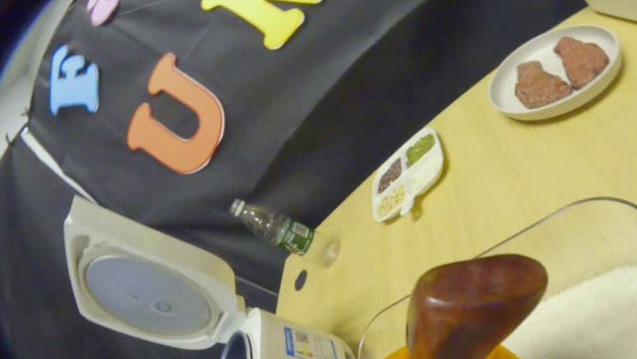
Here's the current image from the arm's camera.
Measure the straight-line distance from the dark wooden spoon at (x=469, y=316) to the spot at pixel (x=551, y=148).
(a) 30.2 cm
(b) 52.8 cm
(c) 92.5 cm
a

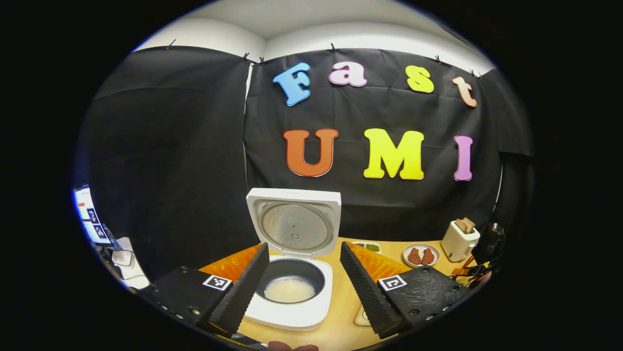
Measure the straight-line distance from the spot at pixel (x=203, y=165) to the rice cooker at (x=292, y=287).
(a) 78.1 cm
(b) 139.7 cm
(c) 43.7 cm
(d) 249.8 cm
a

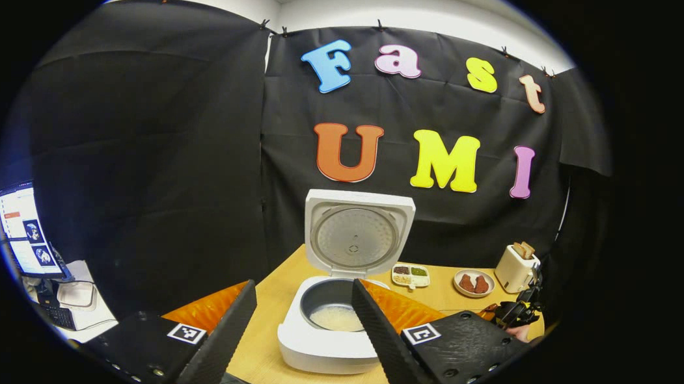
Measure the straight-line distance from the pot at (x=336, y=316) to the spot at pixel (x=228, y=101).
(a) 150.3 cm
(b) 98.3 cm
b

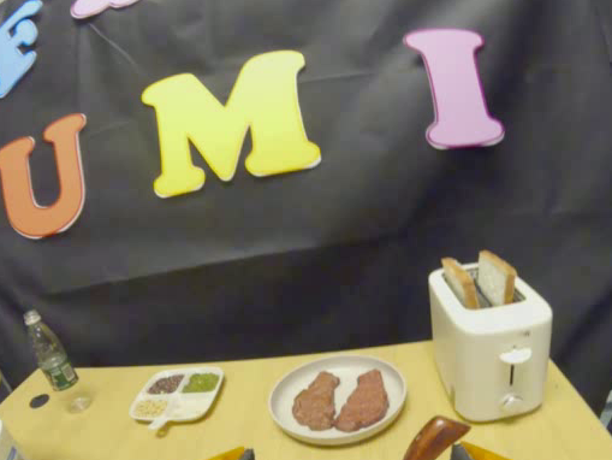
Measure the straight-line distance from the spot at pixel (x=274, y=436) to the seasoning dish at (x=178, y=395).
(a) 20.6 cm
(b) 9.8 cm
a

